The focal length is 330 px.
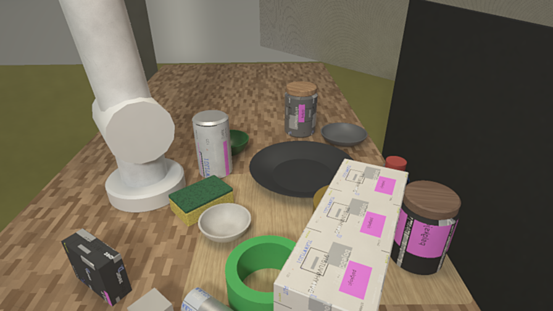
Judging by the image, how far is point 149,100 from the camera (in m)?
0.504

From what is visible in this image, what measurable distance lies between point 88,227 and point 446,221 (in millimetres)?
523

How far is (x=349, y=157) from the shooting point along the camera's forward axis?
2.204ft

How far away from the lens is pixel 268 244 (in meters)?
0.435

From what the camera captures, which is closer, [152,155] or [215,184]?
[152,155]

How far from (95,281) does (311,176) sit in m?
0.396

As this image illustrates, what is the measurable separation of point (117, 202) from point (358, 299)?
1.584 feet

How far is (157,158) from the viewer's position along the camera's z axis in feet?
1.848

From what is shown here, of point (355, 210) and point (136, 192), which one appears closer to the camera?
point (355, 210)

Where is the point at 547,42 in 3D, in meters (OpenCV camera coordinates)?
(0.561, -0.234, 0.687)

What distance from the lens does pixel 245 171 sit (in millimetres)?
674

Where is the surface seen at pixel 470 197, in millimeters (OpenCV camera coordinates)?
(559, 120, 956)

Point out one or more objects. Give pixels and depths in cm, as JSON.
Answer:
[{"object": "sponge", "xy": [200, 198], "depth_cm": 54.1}, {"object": "jar", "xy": [300, 109], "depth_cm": 76.0}, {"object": "can", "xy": [213, 143], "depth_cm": 60.3}]

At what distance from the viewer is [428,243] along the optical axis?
16.22 inches

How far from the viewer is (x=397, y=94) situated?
1.464 meters

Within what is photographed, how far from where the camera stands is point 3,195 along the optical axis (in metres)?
2.060

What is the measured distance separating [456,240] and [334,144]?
0.588m

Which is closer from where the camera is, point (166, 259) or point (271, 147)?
point (166, 259)
